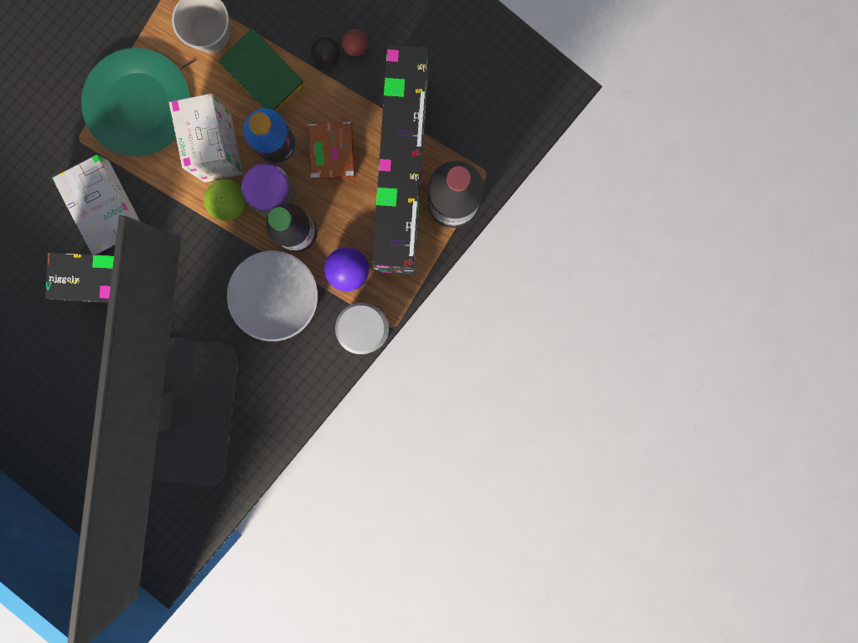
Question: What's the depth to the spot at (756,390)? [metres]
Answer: 2.52 meters

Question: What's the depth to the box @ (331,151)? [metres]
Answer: 1.79 meters

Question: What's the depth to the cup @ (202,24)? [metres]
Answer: 1.82 meters

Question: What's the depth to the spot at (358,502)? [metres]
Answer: 2.51 meters

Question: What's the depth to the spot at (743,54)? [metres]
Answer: 2.52 meters

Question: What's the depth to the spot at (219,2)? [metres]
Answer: 1.74 meters

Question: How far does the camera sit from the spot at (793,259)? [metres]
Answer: 2.52 meters

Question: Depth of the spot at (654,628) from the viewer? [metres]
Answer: 2.51 meters

